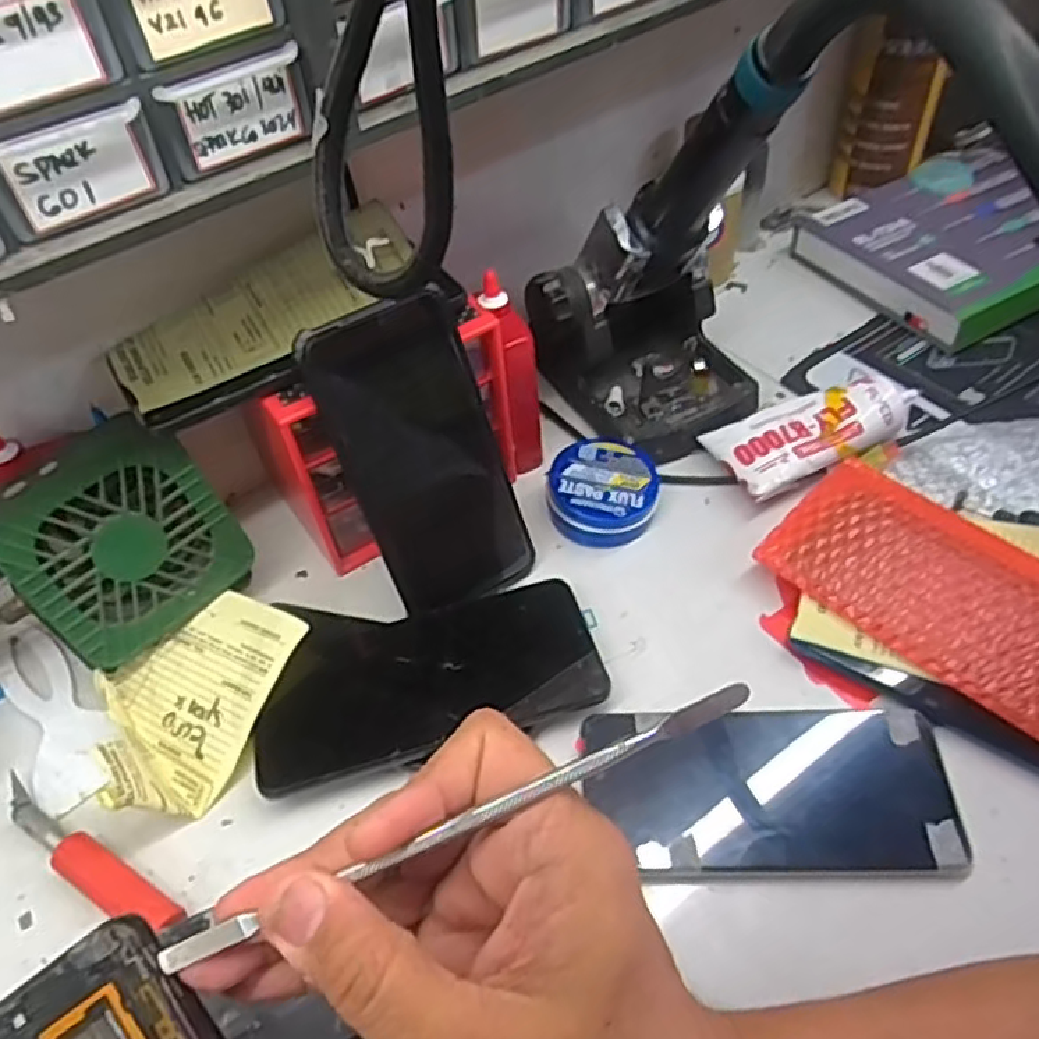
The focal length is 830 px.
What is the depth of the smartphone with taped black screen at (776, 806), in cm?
36.8
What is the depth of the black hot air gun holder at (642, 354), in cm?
51.5
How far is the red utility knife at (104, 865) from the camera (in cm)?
37.1
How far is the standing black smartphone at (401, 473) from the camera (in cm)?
41.5
